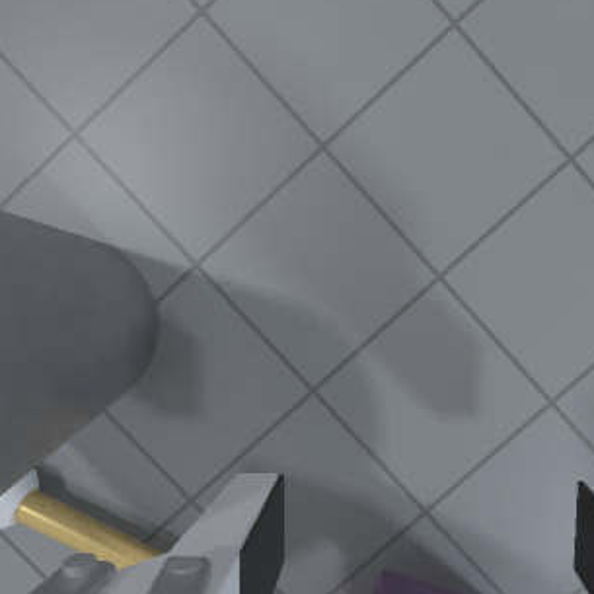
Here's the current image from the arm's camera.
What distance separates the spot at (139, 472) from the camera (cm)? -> 18.3cm
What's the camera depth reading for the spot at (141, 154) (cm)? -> 17.9cm
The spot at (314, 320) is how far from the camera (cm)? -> 17.5cm
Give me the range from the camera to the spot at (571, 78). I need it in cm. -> 16.5cm
